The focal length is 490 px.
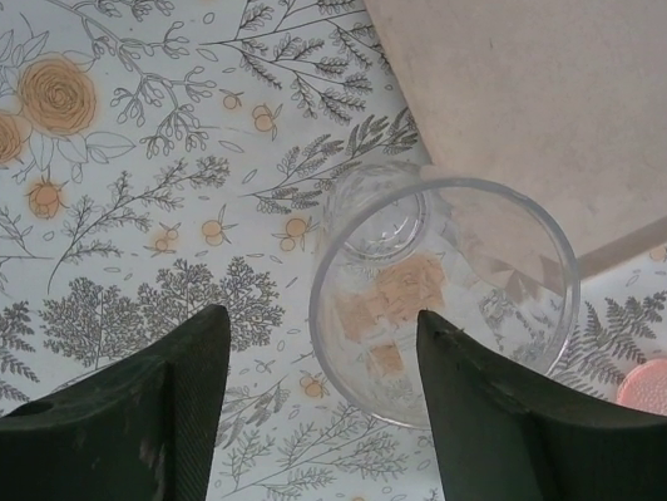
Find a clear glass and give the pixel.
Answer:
(441, 299)

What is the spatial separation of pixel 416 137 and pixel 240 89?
99 millimetres

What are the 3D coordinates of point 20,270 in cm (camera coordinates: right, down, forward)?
(-18.2, 1.2, 27.7)

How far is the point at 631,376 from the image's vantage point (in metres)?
0.326

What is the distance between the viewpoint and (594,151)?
0.914 ft

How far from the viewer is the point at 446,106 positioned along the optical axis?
26.5 cm

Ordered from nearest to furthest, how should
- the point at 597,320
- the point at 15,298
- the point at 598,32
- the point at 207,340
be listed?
the point at 207,340 → the point at 598,32 → the point at 15,298 → the point at 597,320

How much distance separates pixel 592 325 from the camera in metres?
0.315

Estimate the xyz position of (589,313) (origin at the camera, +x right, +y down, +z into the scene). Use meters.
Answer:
(0.161, 0.040, 0.313)

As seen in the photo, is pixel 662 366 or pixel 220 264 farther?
pixel 662 366

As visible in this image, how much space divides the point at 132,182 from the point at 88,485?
23.1 cm

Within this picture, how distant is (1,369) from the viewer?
0.294m

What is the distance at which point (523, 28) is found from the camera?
0.841 feet

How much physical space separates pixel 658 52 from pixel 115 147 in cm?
29.5

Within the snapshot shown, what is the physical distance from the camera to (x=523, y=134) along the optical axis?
0.273 meters

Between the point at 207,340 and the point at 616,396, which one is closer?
the point at 207,340

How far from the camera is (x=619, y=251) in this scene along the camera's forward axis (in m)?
0.298
